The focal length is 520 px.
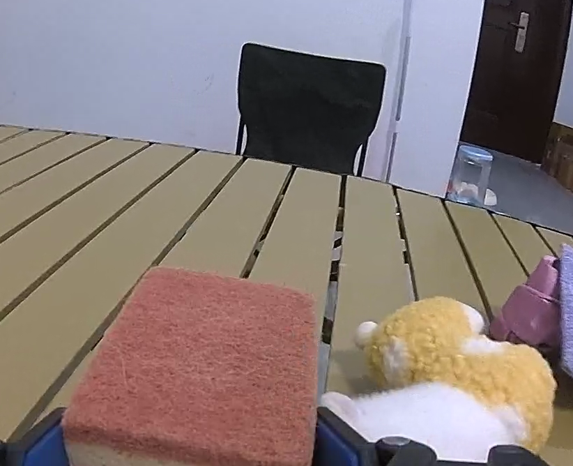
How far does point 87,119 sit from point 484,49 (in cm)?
302.5

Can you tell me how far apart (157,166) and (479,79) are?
3.713 meters

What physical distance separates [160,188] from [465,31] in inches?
57.03

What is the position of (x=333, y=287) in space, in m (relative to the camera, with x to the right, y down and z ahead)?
(0.033, 0.037, 0.360)

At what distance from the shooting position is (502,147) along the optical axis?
3.835 metres

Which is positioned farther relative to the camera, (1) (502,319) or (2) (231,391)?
(1) (502,319)

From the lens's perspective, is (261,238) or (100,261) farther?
(261,238)

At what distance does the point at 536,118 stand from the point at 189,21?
3069 mm

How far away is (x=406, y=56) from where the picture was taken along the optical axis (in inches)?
64.05

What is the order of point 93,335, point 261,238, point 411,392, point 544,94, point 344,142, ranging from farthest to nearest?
point 544,94
point 344,142
point 261,238
point 93,335
point 411,392

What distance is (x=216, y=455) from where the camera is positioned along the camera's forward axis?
0.111 meters

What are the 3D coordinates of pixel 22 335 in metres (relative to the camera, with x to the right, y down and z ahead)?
(-0.138, 0.052, 0.245)

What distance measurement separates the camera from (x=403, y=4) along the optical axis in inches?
61.72

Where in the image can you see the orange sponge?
[203,383]

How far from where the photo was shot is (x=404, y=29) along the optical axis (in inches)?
62.93

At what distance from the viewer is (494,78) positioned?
3661 mm

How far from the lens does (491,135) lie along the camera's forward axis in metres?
3.817

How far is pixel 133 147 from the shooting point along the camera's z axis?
59.6 centimetres
